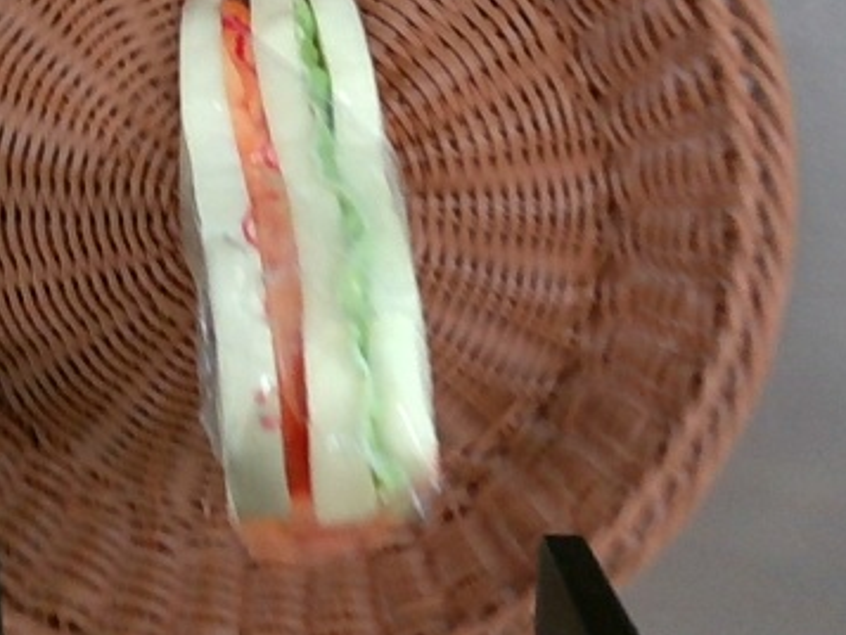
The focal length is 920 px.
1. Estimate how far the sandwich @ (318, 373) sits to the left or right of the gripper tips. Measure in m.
Maybe 0.007 metres to the right.
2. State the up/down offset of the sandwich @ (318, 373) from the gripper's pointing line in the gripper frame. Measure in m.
I'd say 0.023 metres up.
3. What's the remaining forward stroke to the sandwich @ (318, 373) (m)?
0.032 metres forward.
